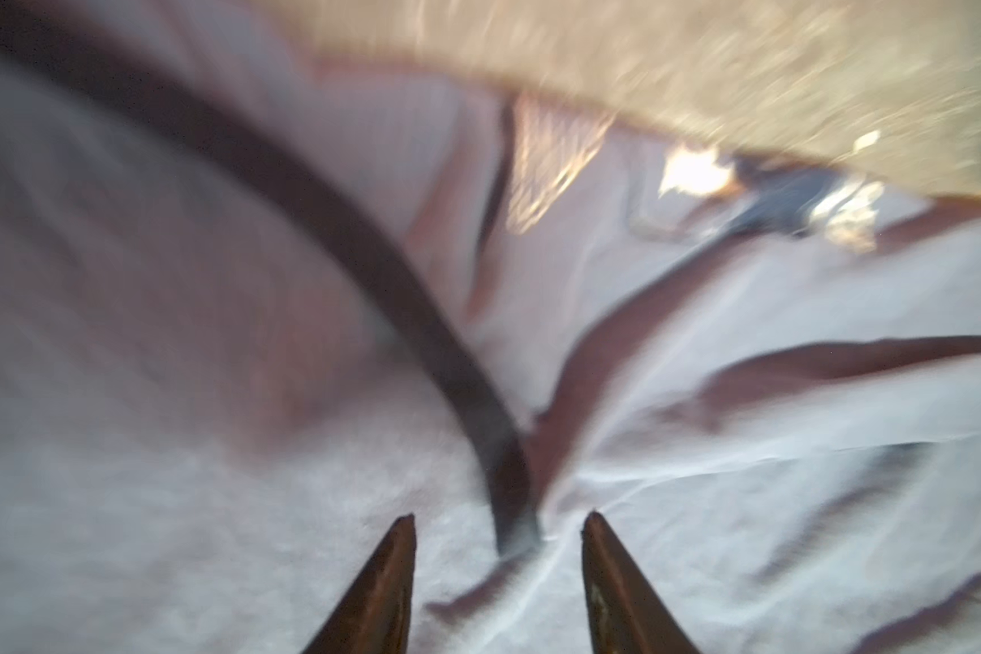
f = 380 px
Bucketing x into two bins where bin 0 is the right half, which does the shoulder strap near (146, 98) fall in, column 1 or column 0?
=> column 1
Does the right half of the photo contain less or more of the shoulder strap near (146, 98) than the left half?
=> less
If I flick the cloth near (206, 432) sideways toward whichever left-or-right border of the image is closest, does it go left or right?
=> left
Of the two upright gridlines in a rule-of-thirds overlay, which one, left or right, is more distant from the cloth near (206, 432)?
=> right
